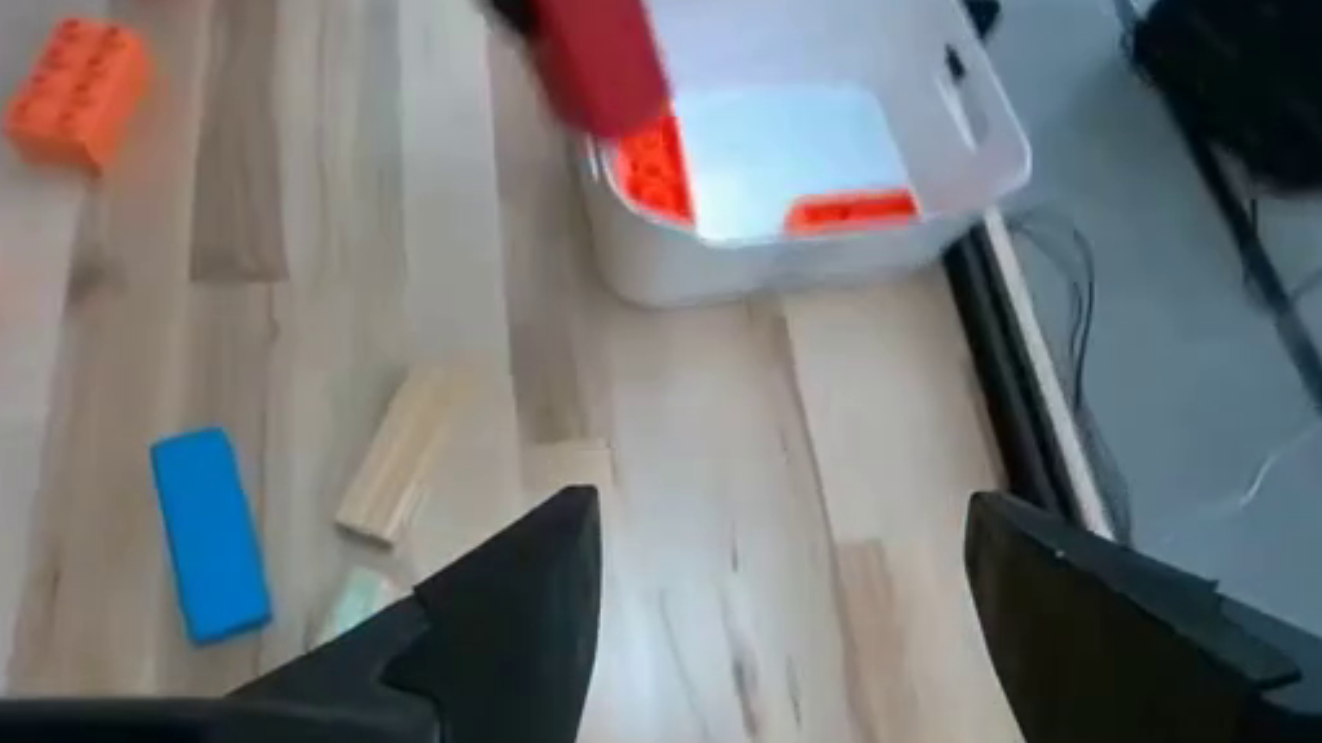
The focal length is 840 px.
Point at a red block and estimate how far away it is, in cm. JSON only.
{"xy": [606, 40], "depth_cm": 23.6}
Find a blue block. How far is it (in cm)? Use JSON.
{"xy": [203, 513], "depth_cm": 30.7}
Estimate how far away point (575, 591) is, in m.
0.089
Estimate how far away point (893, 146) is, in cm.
47.1
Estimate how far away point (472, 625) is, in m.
0.069
